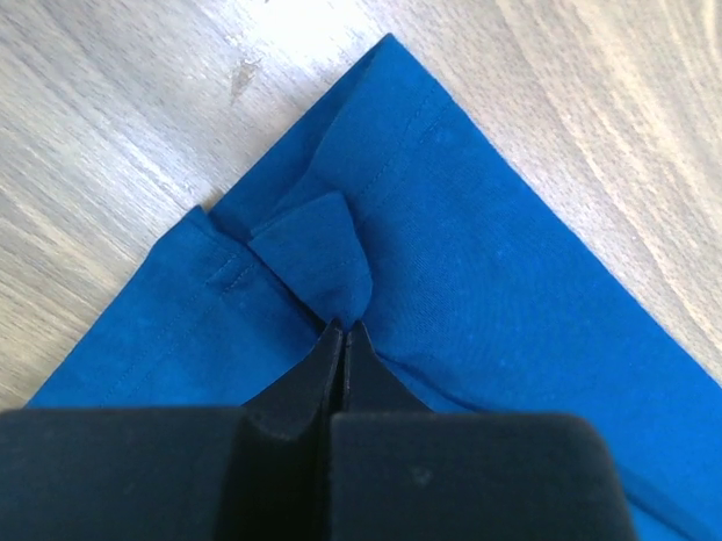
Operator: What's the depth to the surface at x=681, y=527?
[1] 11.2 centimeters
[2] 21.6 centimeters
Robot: [2]
